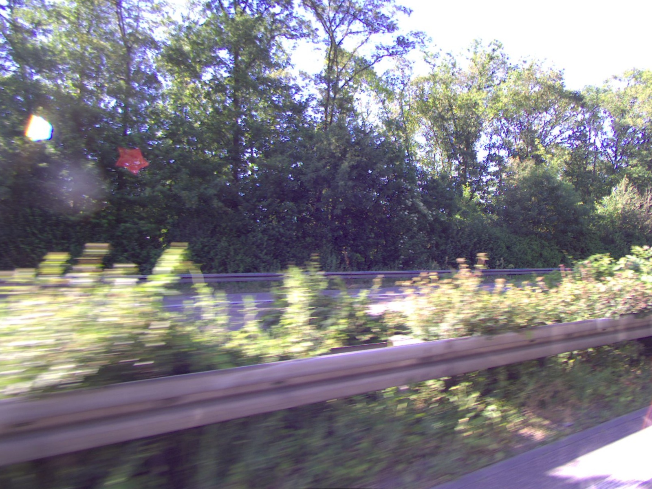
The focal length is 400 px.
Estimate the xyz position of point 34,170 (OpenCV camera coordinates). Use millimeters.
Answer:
(-11693, -2835, 16581)

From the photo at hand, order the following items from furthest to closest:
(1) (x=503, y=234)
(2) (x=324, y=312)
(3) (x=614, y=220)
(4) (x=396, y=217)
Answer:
(3) (x=614, y=220) → (1) (x=503, y=234) → (4) (x=396, y=217) → (2) (x=324, y=312)

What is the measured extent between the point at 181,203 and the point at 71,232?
4.45 m

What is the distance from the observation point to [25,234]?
15508mm

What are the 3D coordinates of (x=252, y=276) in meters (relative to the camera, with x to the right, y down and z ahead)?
(-3.07, 1.31, 16.94)

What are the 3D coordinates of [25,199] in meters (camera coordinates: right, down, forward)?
(-11.21, -1.63, 15.48)

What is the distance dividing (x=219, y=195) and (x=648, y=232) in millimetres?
41969

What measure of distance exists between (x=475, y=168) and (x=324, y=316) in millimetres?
40533

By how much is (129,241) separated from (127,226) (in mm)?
593

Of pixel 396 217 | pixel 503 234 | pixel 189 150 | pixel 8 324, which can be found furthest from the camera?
pixel 503 234

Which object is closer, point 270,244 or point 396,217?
point 270,244

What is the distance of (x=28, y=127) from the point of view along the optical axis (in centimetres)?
1560

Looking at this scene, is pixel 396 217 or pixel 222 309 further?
pixel 396 217

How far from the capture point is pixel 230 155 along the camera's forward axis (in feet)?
74.4

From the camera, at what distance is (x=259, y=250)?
19651 millimetres

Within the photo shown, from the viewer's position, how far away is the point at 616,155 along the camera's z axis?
159 ft

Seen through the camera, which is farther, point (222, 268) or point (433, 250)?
point (433, 250)

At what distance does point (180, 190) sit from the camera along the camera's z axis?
55.9ft

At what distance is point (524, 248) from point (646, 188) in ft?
102

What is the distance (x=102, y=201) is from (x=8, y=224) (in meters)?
3.17

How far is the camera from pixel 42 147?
15.3 meters

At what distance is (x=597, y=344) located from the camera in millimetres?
4549

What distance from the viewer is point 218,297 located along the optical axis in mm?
13885
